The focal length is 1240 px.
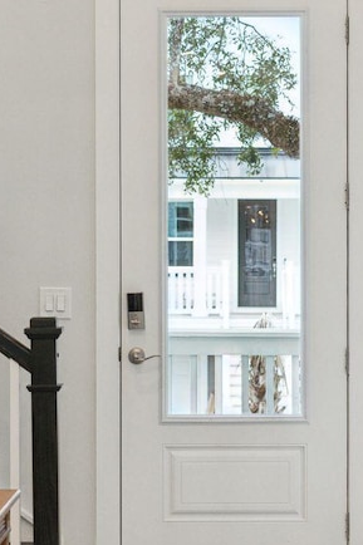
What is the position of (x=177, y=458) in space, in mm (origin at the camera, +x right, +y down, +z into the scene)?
(-14, 704, 4669)

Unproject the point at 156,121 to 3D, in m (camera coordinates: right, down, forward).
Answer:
(-0.09, -0.57, 4.66)

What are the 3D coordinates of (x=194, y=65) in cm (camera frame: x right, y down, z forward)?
(5, -78, 468)

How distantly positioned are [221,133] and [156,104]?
268 millimetres

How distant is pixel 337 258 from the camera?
4643mm

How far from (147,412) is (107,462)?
242mm

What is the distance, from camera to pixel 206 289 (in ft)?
15.2

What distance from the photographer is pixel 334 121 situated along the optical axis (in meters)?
4.64

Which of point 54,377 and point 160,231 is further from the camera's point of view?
point 160,231

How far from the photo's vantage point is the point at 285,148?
4668 mm

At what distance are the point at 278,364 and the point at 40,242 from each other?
1006 millimetres

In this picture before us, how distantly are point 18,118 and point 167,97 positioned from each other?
566mm

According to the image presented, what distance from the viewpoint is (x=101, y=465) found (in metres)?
4.66

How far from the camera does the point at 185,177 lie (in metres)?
4.67

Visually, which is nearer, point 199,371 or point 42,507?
point 42,507

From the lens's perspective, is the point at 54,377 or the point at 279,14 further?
the point at 279,14

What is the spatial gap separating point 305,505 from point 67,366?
1045mm

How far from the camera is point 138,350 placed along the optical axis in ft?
15.2

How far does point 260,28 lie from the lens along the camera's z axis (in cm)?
467

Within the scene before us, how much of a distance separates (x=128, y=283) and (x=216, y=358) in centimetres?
44

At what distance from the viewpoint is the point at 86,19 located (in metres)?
4.68
